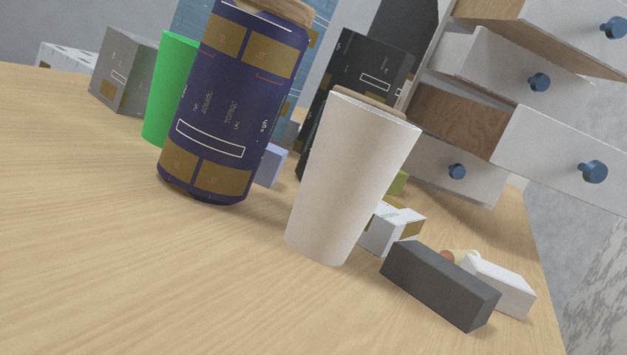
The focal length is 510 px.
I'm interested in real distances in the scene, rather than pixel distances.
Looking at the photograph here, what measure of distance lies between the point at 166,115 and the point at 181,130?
92mm

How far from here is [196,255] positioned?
0.28 meters

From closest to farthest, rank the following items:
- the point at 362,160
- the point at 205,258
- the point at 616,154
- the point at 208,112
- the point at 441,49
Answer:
the point at 205,258 < the point at 362,160 < the point at 208,112 < the point at 616,154 < the point at 441,49

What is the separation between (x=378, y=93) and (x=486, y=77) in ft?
0.62

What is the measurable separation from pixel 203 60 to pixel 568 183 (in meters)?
0.47

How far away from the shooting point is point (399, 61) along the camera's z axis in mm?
605

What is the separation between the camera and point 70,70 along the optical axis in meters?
2.37

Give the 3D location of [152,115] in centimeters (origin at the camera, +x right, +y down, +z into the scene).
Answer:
(-13.9, -5.4, 43.7)

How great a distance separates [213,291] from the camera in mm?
252

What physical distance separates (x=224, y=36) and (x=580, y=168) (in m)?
0.46

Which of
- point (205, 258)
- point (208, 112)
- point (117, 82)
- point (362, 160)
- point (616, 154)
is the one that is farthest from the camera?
point (616, 154)

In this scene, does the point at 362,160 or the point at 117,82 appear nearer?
the point at 362,160

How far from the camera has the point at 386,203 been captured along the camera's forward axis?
45.6cm

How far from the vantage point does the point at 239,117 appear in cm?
34.1

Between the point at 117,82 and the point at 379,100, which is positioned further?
the point at 379,100

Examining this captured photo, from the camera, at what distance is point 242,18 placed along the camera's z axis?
12.80 inches

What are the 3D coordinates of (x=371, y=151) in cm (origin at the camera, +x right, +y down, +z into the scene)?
(3.6, -1.6, 31.6)

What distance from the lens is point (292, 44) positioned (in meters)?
0.34

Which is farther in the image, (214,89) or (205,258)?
(214,89)

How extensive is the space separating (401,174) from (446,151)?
0.676ft

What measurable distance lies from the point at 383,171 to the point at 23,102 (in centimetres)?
29.6

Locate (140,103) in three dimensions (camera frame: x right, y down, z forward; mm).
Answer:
(-171, -73, 501)

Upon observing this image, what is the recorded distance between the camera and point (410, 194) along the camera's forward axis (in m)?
0.72
